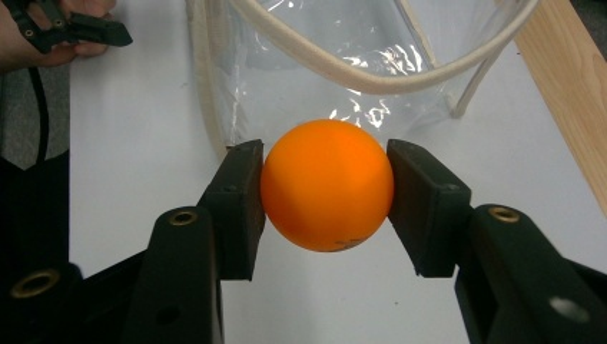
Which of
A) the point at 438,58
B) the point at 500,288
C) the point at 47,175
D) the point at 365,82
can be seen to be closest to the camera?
the point at 500,288

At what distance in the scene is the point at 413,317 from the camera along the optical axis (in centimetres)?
26.7

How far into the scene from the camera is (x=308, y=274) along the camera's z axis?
0.28 metres

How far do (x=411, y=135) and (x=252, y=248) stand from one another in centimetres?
26.6

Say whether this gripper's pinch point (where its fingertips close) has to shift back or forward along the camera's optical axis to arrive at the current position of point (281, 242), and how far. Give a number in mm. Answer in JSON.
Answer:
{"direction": "forward", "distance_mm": 178}

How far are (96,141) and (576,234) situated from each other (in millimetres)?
479

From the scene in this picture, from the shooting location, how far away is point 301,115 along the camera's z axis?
32.5 centimetres

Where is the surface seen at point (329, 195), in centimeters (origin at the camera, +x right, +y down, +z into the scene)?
(0.8, 0.7, 8.8)

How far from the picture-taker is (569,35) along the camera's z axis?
356 millimetres

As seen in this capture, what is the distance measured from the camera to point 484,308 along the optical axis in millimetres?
65

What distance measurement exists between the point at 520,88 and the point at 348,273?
0.26 metres

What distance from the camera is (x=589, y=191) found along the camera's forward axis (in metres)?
0.29

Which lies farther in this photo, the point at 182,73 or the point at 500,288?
the point at 182,73

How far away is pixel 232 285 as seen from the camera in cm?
28.2

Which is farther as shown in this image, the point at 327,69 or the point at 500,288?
the point at 327,69

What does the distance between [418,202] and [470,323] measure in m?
0.03

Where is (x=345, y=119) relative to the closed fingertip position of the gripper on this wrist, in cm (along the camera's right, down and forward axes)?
(3.5, -6.0, 20.8)

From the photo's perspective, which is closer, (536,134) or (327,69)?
(327,69)

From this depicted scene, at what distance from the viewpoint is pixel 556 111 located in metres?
0.33

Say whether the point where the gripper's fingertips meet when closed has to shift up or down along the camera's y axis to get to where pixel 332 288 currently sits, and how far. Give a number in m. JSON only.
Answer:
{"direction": "down", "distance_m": 0.098}

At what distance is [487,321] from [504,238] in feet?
0.06

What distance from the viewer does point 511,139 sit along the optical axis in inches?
12.02

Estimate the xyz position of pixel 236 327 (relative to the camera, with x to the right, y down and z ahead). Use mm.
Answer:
(-58, 137, 272)

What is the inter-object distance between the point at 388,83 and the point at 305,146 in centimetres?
3.8

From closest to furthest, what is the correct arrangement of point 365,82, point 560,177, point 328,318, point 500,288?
point 500,288 → point 365,82 → point 328,318 → point 560,177

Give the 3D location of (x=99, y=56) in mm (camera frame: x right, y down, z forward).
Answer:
(-239, -135, 363)

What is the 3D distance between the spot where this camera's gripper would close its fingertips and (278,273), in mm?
194
